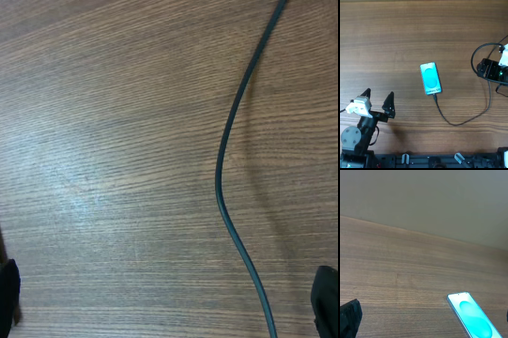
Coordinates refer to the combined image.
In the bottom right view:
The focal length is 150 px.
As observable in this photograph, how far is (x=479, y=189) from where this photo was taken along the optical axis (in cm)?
58.6

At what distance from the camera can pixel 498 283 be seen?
0.478m

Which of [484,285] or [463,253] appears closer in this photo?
[484,285]

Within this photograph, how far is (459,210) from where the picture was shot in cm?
62.2

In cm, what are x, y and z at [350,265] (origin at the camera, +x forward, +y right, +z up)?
(36.3, -16.9, -2.6)

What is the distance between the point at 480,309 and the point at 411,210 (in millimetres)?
425

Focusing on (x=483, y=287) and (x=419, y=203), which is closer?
(x=483, y=287)

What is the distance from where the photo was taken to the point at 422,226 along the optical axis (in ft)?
2.082

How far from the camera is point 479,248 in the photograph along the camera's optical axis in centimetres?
69.2

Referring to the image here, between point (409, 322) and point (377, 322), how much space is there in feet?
0.181

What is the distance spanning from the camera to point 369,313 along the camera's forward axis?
0.901 ft

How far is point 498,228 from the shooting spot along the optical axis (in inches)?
27.78

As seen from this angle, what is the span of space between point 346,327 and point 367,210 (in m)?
0.542

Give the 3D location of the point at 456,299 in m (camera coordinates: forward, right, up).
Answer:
(0.355, 0.079, -0.107)

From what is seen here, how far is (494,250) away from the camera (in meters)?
0.739

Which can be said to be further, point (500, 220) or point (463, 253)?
point (500, 220)

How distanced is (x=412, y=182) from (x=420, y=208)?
0.096 m
